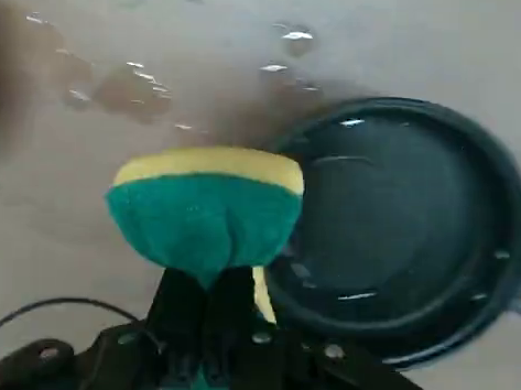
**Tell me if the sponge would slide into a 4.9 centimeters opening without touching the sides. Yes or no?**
No

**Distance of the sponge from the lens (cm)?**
13.8 centimeters

